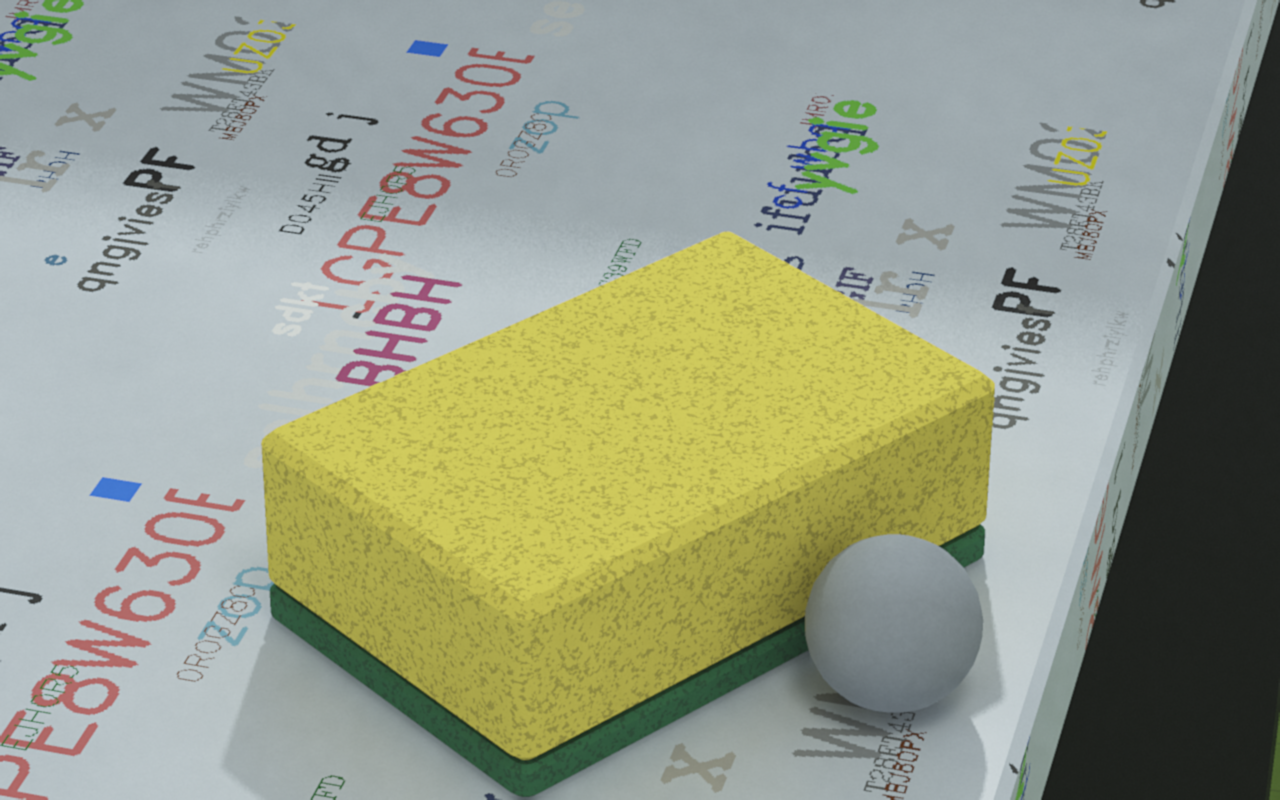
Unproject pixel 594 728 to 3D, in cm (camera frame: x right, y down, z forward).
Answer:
(-0.7, 4.8, 56.0)

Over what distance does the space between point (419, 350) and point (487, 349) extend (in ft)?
0.22

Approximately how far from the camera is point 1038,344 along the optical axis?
26.12 inches

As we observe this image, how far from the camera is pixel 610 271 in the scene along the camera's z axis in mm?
684

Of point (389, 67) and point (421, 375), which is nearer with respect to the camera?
point (421, 375)

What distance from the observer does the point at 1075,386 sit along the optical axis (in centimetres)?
65.2

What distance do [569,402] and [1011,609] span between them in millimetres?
77

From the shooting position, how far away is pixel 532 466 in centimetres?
56.7

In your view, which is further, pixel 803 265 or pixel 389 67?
pixel 389 67

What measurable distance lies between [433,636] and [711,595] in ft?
0.14

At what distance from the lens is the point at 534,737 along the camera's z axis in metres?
0.55

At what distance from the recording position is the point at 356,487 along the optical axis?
1.844 ft

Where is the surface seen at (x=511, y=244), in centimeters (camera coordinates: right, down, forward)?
(-2.3, -2.8, 69.2)

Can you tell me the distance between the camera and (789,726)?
570mm

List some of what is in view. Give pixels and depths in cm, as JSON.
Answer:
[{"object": "sponge", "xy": [615, 503], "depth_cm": 55.9}]

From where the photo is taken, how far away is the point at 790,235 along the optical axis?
695mm

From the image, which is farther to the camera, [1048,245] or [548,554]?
[1048,245]

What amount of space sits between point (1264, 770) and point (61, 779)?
0.61 m
